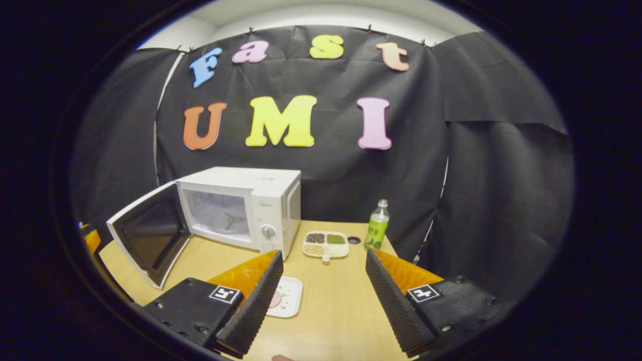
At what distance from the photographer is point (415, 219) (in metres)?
0.874

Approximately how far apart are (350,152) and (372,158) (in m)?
0.116

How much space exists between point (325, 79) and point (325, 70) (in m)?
0.066

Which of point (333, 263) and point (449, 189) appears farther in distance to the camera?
point (449, 189)

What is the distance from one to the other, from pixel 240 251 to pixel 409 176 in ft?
2.845

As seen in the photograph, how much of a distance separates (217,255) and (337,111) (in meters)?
0.845

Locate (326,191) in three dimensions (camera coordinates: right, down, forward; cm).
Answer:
(2.7, 6.1, 83.7)

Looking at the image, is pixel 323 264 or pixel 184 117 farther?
pixel 184 117

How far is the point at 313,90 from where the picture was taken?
743 mm

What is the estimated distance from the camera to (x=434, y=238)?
0.781 meters

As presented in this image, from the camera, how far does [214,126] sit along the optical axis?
74.0 cm

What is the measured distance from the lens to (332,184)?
83.0 centimetres

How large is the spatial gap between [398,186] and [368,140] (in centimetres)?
31.4

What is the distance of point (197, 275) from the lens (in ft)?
0.998

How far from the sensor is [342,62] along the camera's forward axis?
694mm

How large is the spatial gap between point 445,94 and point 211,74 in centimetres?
137.1

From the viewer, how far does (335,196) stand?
84.6 centimetres

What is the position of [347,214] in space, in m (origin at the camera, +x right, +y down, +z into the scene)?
(0.138, 0.205, 0.871)

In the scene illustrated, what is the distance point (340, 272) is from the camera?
1.387ft

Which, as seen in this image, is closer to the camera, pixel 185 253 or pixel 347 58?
pixel 185 253

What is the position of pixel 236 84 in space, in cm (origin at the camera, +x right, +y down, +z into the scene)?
(-45.8, -60.3, 70.3)
